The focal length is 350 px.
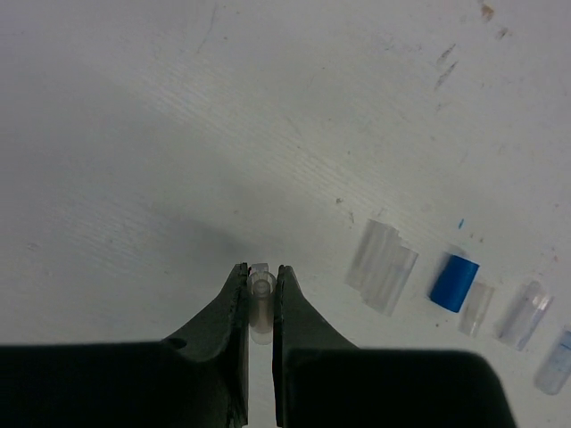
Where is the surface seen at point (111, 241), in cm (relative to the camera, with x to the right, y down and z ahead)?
(-9.0, 1.2, 17.2)

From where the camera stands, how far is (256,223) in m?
0.183

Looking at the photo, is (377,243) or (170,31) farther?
(377,243)

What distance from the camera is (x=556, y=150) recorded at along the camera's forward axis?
0.683 ft

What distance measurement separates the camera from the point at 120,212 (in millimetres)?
171

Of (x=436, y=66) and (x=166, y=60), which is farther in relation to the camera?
(x=436, y=66)

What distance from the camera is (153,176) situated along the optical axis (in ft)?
0.562

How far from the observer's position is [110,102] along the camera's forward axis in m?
0.163

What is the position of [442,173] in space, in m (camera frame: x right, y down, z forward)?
(0.086, -0.025, 0.198)

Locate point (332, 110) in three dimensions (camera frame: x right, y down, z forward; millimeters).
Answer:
(22, -56, 182)

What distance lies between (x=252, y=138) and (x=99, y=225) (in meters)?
0.087

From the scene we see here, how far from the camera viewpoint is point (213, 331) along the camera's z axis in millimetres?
85

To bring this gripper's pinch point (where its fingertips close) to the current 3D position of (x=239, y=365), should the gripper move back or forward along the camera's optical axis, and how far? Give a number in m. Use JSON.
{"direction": "back", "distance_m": 0.056}

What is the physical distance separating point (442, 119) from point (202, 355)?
7.12 inches

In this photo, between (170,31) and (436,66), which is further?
(436,66)

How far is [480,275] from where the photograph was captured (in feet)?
0.694

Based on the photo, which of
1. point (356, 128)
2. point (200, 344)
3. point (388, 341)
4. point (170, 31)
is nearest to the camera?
point (200, 344)

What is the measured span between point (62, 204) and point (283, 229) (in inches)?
4.29

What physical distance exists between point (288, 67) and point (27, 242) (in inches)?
6.05

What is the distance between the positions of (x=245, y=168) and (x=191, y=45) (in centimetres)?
6.4

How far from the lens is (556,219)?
21.5 centimetres

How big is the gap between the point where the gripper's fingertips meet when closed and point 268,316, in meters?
0.027

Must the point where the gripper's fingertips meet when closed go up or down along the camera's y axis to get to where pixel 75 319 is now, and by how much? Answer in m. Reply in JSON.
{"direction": "down", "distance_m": 0.028}

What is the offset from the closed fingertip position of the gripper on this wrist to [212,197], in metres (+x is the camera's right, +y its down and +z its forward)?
(-0.032, -0.034, 0.029)

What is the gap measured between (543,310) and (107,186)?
10.65 inches

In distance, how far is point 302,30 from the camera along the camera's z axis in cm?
17.3

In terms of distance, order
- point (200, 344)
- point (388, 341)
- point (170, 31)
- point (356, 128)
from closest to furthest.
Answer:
point (200, 344)
point (170, 31)
point (356, 128)
point (388, 341)
